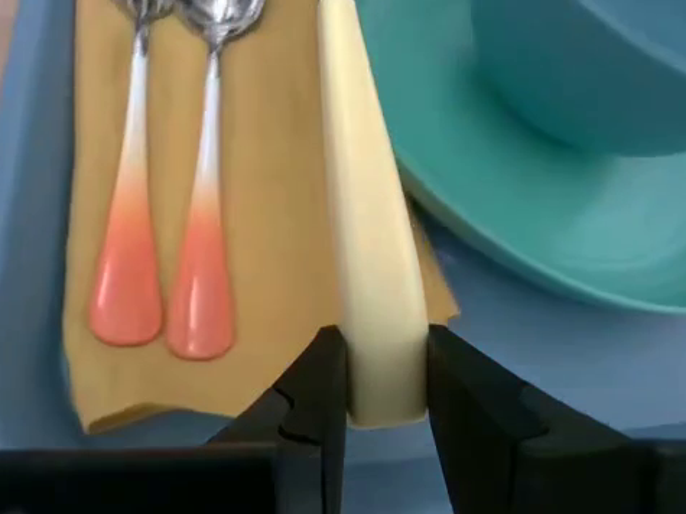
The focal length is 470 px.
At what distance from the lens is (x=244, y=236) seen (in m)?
0.164

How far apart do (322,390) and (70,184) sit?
5.19 inches

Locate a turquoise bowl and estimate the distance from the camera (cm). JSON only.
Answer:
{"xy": [652, 68], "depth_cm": 15.1}

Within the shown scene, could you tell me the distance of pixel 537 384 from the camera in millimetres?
180

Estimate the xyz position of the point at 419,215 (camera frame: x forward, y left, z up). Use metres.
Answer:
(0.193, -0.031, 0.017)

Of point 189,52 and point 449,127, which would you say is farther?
point 449,127

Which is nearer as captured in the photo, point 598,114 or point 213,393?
point 213,393

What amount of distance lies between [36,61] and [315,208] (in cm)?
11.0

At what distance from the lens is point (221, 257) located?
0.515ft

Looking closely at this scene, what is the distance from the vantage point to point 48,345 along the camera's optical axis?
134mm

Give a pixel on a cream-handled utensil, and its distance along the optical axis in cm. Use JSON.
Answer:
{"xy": [367, 256], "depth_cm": 10.6}

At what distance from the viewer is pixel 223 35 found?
19.8cm

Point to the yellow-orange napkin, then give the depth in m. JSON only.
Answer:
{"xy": [260, 212], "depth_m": 0.169}

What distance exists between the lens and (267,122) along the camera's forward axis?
18.6 cm

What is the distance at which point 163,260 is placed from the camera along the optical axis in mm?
150

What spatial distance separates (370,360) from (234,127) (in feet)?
0.394

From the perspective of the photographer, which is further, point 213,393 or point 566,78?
point 566,78

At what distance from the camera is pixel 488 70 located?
21.6cm

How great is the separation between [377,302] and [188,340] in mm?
66

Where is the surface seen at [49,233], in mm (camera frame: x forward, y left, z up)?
(146, 93, 8)
